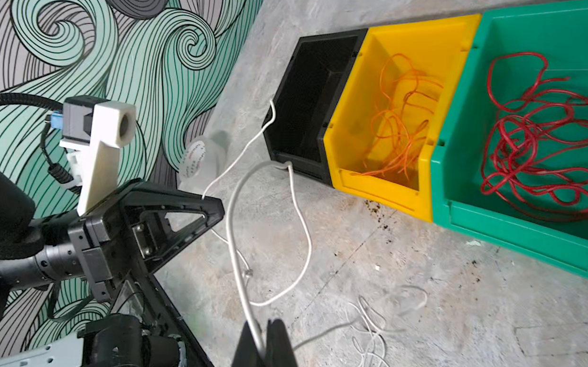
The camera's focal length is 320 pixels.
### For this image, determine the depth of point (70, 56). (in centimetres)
56.3 centimetres, roughly.

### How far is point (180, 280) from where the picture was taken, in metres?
0.597 metres from the camera.

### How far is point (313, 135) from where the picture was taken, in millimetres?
489 millimetres or so.

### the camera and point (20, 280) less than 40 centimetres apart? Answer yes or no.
yes

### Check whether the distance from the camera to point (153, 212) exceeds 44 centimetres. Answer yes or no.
no

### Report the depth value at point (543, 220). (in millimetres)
I'd say 288 millimetres.

